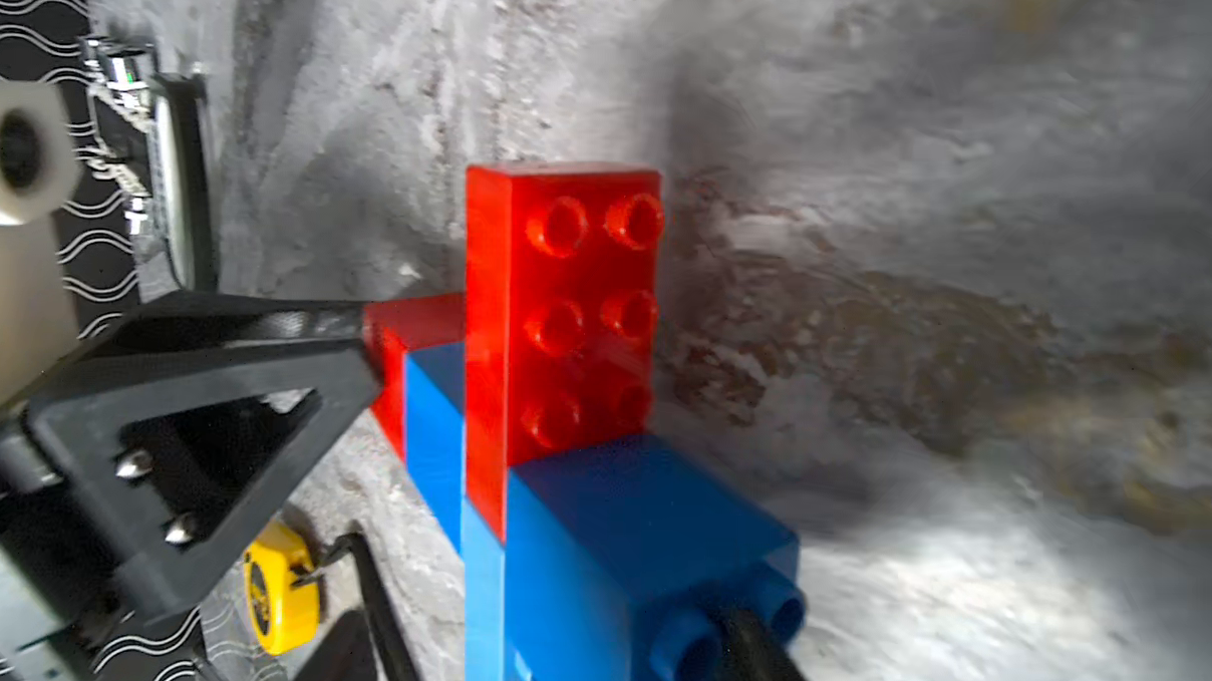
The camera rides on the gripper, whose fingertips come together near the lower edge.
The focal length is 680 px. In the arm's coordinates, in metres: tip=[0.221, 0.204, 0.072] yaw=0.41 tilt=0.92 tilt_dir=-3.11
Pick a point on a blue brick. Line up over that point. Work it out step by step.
Blue brick: pixel (613, 545)
Spot straight below the gripper: (588, 631)
Offset right in the picture ≈ 0.000 m
Offset up in the picture ≈ 0.011 m
Picture right, in the arm's axes = (cos(yaw), sin(yaw)) = (cos(0.41), sin(0.41)) = (0.917, 0.399)
Picture up, in the arm's axes = (-sin(yaw), cos(yaw)) = (-0.399, 0.917)
Move = offset right × picture right + offset up × picture up = 0.000 × (0.917, 0.399) + 0.011 × (-0.399, 0.917) = (-0.004, 0.010) m
Goal = tip + move = (0.221, 0.204) + (-0.004, 0.010) = (0.217, 0.214) m
Length of the move = √((-0.004)² + 0.010²) = 0.011 m
Lined up before moving (within 0.02 m)? 0.011 < 0.02, so yes
